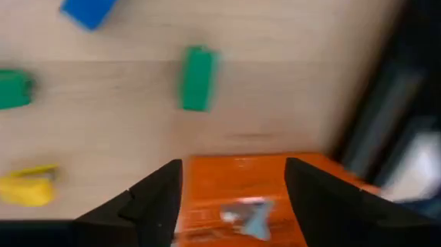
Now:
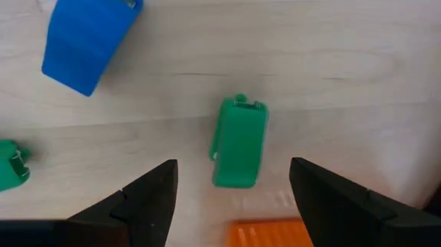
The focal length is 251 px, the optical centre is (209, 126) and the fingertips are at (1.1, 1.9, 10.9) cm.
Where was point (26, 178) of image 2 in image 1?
[30, 101]
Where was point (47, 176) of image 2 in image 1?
[47, 103]
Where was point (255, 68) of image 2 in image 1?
[207, 26]
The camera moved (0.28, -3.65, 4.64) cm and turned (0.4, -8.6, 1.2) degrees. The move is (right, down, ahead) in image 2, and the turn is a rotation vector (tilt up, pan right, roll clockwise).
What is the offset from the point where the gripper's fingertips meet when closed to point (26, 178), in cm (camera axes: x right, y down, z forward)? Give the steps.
Match in image 1: (30, 101)
Lens distortion: small
Corrected for the turn = (30, 101) rotated by (-0.4, 8.6, -1.2) degrees = (81, 108)
Disparity in y = 108 - 178 = -70 px
Pixels from centre = 108 - 126 = -18 px
Depth = (focal length * move down - pixels from centre * move ahead) / disparity = (251 * (-3.65) - (-18) * 4.64) / (-70) = (-916.15 - (-83.52)) / (-70) = -832.63 / (-70) = 11.9 cm
Right of the camera = (x - centre x) * depth / focal length = (26 - 209) * 11.9 / 251 = -8.7 cm
Down from the camera = (y - centre y) * depth / focal length = (178 - 126) * 11.9 / 251 = 2.5 cm
From the fingertips = (right, down, depth) - fingertips = (-8.7, 2.5, 11.9) - (1.1, 1.9, 10.9) = (-9.8, 0.6, 1.0) cm
Would the fingertips close on that exact spot? no
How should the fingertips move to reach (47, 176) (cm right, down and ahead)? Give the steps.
Match in image 1: (47, 103)
Lens distortion: small
Corrected for the turn = (47, 103) rotated by (-0.4, 8.6, -1.2) degrees = (96, 109)
Disparity in y = 109 - 176 = -67 px
Pixels from centre = 109 - 126 = -17 px
Depth = (focal length * move down - pixels from centre * move ahead) / disparity = (251 * (-3.65) - (-17) * 4.64) / (-67) = (-916.15 - (-78.88)) / (-67) = -837.27 / (-67) = 12.5 cm
Right of the camera ~ -8.2 cm
Down from the camera ~ 2.6 cm
From the fingertips = (right, down, depth) - fingertips = (-8.2, 2.6, 12.5) - (1.1, 1.9, 10.9) = (-9.3, 0.7, 1.6) cm
Would the fingertips close on that exact spot? no
